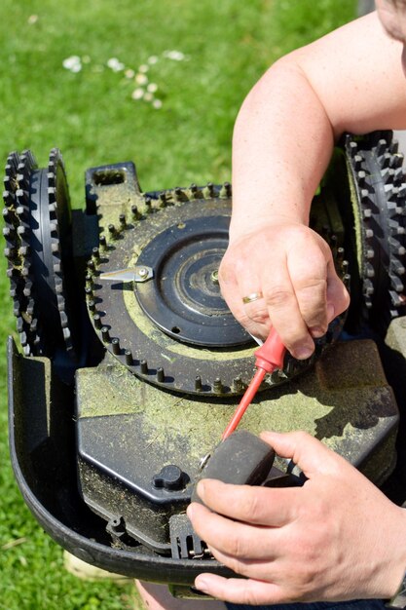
Who's farther from the camera here, the red screwdriver at (x=263, y=367) or the spot at (x=377, y=77)?

spot at (x=377, y=77)

What distance is the spot at (x=347, y=386) from the camera at, in feet? Number only.

4

Depth reading at the spot at (x=246, y=129), in feet? Number only.

5

Distance of the spot at (x=133, y=222) from the lens, in feet? Number only.

5

